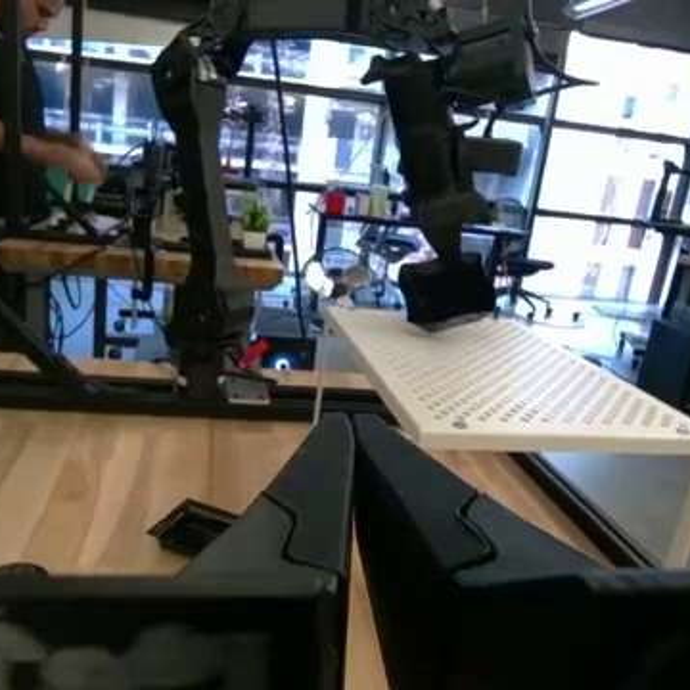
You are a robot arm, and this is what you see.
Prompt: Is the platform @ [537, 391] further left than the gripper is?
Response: no

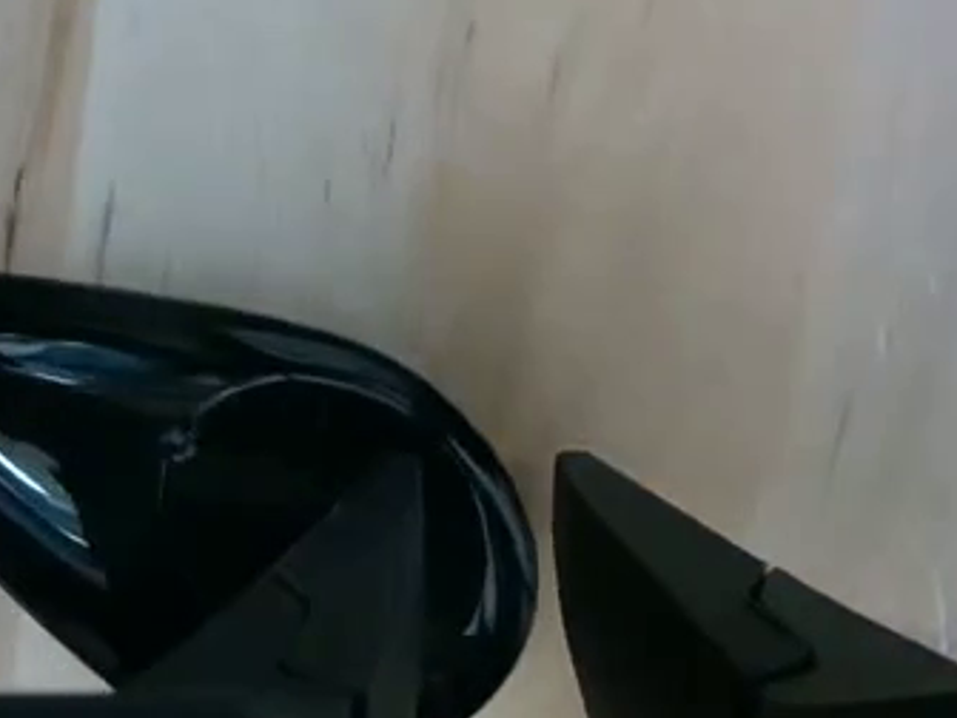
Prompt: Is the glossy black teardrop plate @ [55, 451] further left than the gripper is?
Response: yes

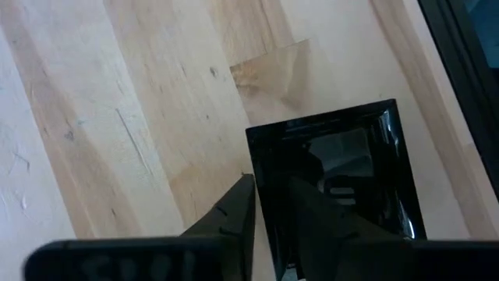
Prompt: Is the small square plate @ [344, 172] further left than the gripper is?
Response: no

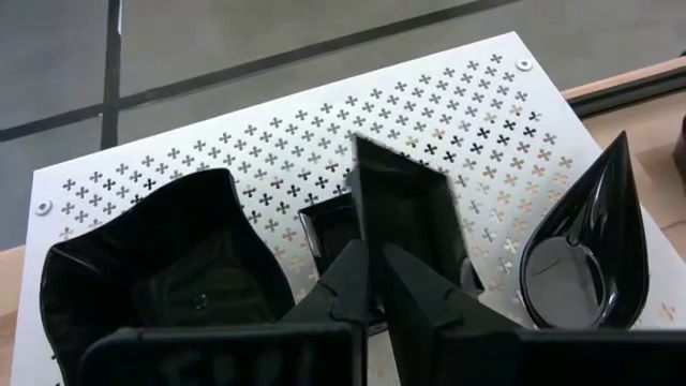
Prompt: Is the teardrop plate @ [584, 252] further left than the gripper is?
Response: no

